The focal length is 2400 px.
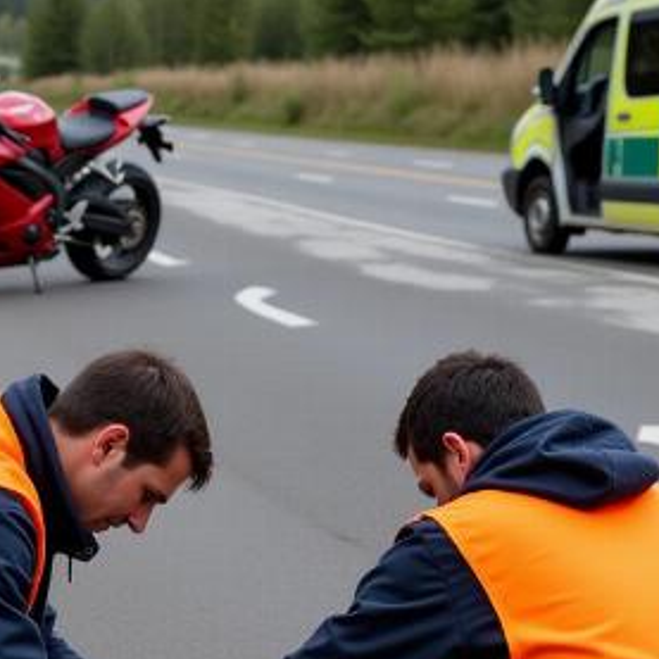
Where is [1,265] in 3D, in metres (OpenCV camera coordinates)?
(-2.26, -0.44, 16.50)

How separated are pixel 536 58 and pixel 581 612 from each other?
133 ft

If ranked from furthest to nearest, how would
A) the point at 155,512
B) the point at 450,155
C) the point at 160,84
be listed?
the point at 160,84
the point at 450,155
the point at 155,512

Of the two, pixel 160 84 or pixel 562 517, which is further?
pixel 160 84

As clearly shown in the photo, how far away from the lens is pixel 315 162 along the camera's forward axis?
36.8 m

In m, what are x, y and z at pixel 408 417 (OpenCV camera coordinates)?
(0.14, 0.15, 4.22)

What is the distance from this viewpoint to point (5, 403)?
4179 millimetres

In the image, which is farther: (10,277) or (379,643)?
(10,277)

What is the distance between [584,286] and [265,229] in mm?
6212

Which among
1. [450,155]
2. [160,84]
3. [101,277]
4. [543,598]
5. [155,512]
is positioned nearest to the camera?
[543,598]

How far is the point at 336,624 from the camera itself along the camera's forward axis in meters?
4.02

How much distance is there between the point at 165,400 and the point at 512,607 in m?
0.69

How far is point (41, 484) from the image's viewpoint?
4.11m

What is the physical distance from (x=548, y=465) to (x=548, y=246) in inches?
631

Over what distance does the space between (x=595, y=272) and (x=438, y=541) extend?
14.4 metres

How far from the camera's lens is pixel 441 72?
154 ft

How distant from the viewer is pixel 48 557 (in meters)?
4.21

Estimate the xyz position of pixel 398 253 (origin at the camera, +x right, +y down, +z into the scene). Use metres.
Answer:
(0.56, -0.62, 19.74)

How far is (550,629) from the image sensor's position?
3.90m

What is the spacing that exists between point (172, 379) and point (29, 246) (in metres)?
12.5

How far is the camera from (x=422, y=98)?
48.0 meters

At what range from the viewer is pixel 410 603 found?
12.9 ft
